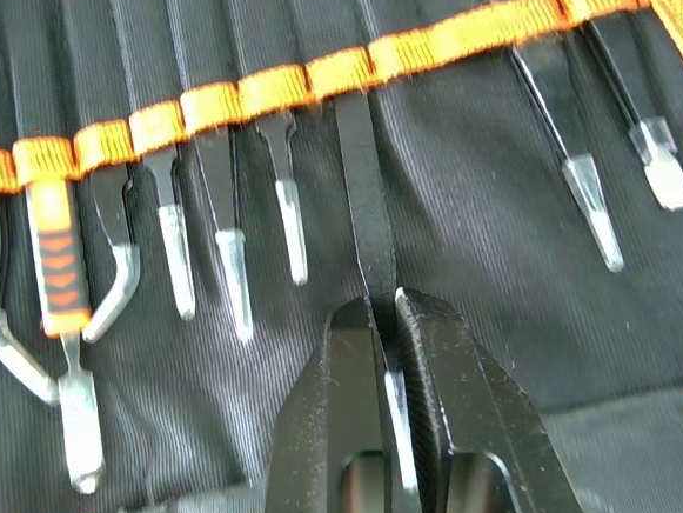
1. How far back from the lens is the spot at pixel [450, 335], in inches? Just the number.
2.9
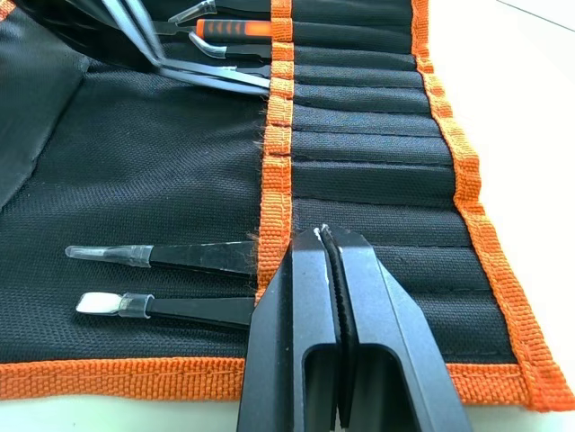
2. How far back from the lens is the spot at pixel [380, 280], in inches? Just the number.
2.7
